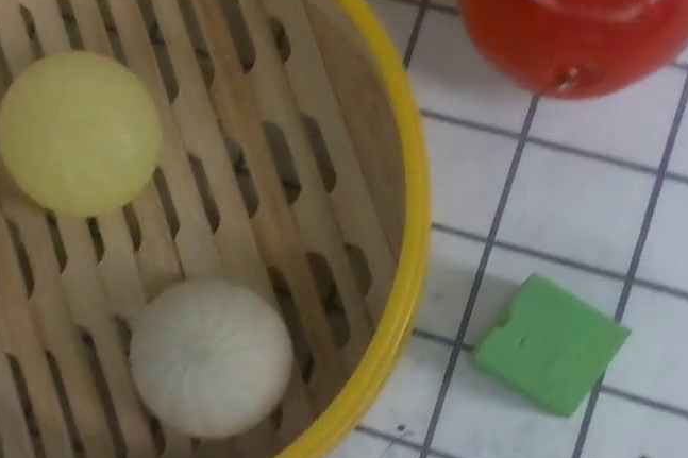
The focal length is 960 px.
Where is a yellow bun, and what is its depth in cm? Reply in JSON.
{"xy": [80, 133], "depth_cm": 31.3}
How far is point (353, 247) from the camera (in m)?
0.331
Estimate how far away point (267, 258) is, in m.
0.335
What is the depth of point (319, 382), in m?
0.326
